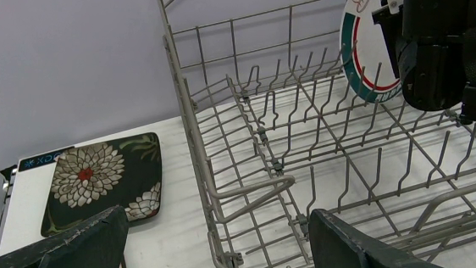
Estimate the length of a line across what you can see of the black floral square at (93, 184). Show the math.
Real size: about 19.3 cm
Opposite edges: (50, 192), (161, 174)
Size in the image = sqrt((161 - 50)^2 + (192 - 174)^2) = 112 px
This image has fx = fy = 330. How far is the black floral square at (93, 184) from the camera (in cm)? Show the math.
Depth = focal length * real size / size in the image = 330 * 19.3 / 112 = 56.9 cm
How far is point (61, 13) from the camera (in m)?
0.50
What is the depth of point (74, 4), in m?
0.49
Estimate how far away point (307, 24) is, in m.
0.61
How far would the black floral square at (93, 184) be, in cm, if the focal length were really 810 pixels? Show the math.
Depth = focal length * real size / size in the image = 810 * 19.3 / 112 = 139.6 cm
